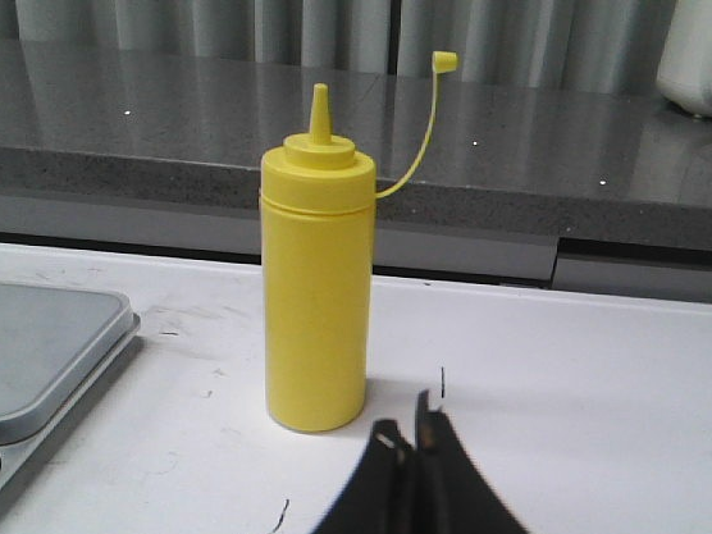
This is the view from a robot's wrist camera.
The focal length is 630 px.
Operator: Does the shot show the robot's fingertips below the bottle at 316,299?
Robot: yes
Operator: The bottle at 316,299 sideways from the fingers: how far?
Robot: left 5.0 cm
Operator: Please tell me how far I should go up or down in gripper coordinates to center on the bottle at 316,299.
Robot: down 5.3 cm
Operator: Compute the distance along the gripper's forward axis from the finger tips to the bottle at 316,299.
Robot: ~22.3 cm
